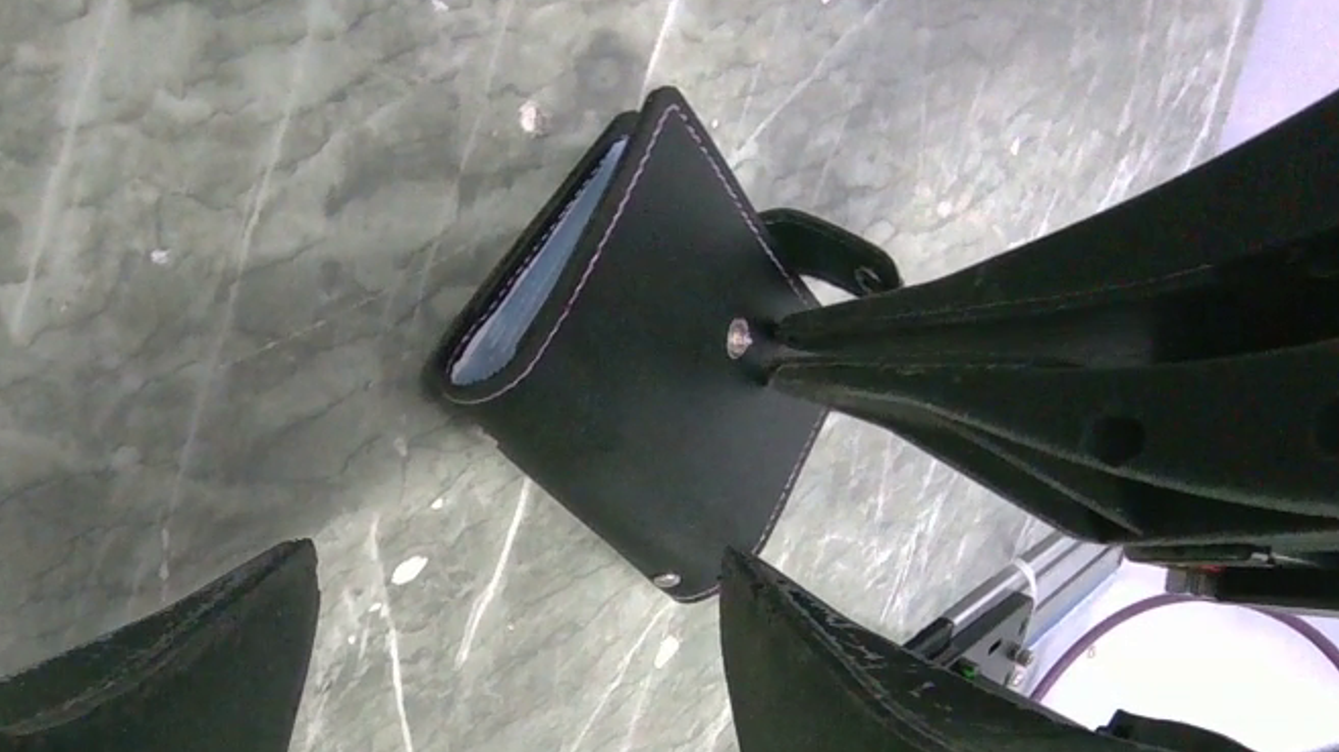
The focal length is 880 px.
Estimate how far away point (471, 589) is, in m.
0.202
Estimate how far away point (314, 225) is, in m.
0.149
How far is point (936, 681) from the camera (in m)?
0.089
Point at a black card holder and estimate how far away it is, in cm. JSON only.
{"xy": [581, 363], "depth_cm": 16.6}
